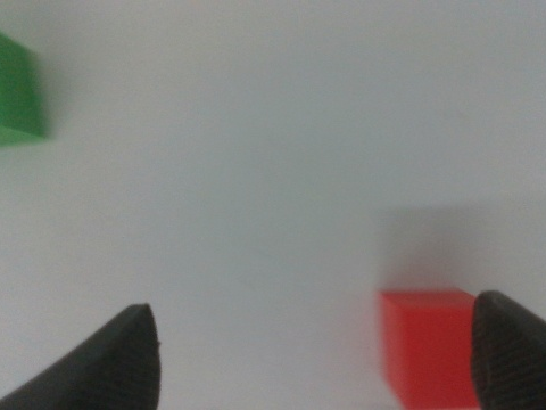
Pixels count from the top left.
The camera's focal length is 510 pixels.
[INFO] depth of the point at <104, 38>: 0.31 m
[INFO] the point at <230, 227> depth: 0.30 m
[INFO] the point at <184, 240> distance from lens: 0.30 m
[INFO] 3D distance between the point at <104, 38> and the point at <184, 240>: 0.13 m
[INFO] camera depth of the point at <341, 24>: 0.31 m
